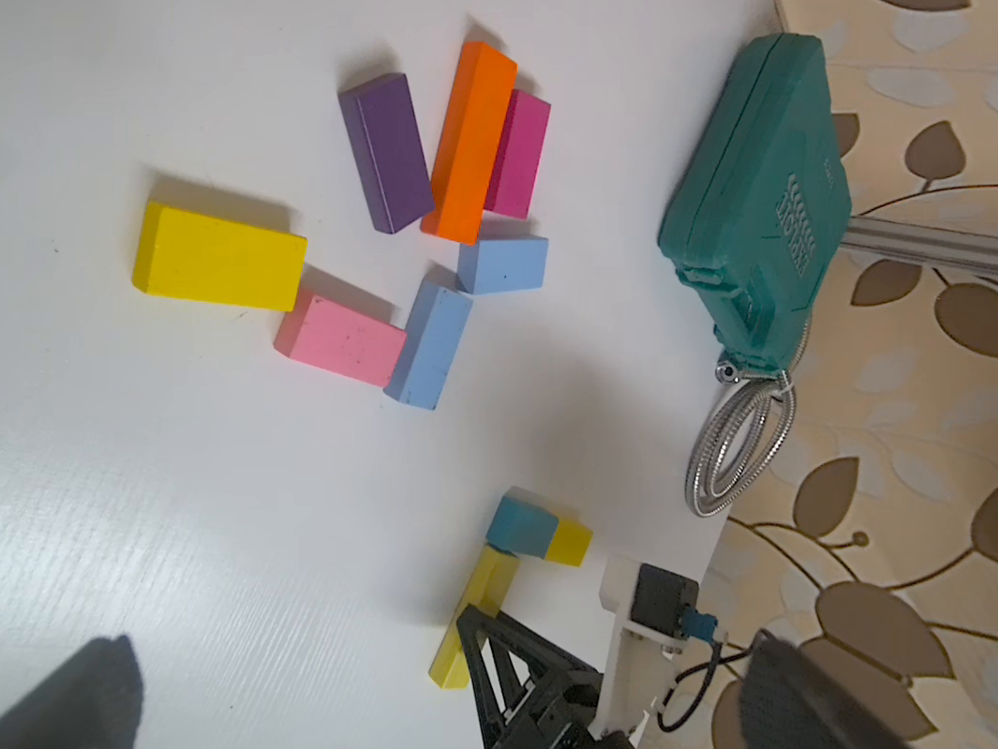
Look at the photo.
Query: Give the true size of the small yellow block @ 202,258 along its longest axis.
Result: 0.060 m
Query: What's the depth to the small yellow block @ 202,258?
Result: 0.229 m
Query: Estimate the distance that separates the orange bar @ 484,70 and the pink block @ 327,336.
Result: 0.140 m
